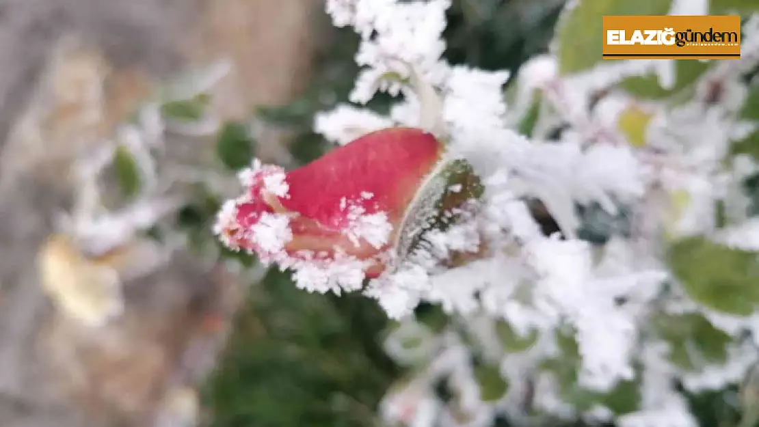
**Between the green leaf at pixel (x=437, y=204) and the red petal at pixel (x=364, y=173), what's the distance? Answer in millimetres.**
~10 mm

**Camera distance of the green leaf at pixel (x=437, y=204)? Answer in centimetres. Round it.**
~11 cm

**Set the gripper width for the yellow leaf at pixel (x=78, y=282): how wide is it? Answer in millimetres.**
~16 mm

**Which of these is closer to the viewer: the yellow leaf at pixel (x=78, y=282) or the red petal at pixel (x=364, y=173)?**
the red petal

